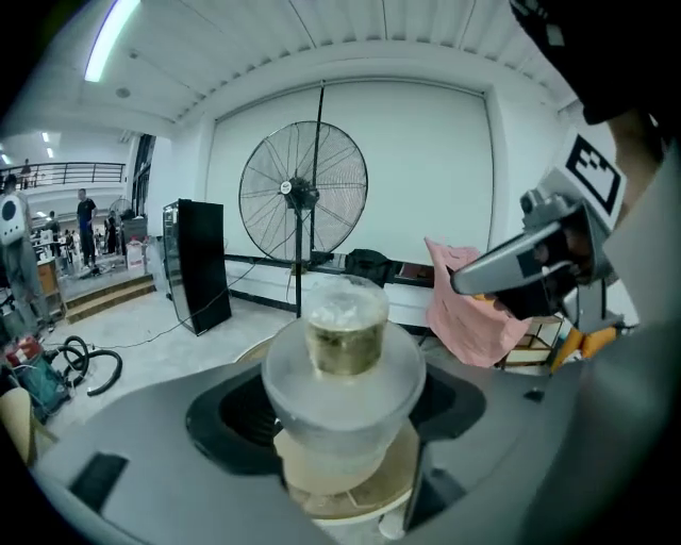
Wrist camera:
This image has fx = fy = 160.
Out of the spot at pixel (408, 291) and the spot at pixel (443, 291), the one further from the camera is the spot at pixel (408, 291).
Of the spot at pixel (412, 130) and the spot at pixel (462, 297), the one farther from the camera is the spot at pixel (412, 130).
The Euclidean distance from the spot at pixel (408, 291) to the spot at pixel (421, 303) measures 0.18 m.
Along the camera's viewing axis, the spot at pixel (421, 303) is 1.38 m out.
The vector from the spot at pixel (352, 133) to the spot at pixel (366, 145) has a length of 0.20 m.
